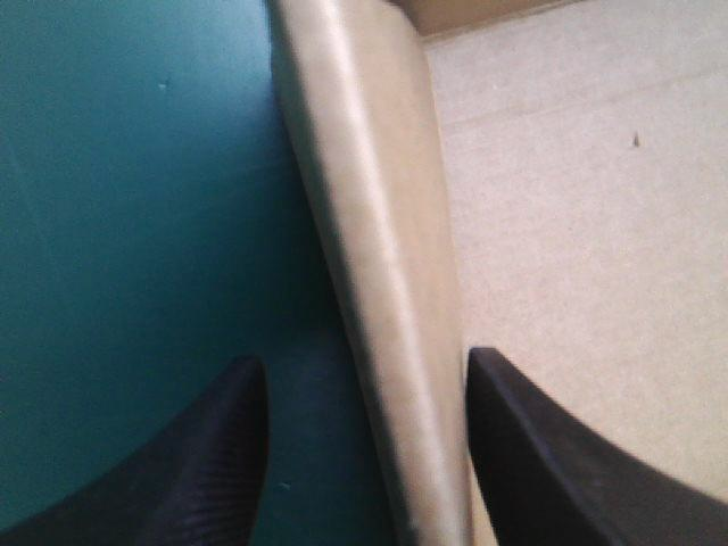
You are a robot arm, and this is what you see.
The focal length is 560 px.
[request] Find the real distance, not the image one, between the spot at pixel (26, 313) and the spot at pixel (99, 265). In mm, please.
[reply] I'd say 22 millimeters.
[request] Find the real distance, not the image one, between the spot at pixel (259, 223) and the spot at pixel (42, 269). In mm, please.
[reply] I'd say 55 millimeters.
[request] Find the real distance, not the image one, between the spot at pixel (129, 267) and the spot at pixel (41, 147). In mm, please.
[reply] I'd say 36 millimeters.
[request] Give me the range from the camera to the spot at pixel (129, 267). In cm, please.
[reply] I'd estimate 14.7 centimeters.
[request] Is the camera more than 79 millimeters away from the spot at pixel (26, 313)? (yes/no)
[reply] Yes
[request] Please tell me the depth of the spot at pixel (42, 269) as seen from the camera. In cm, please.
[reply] Somewhere near 14.4 centimeters.
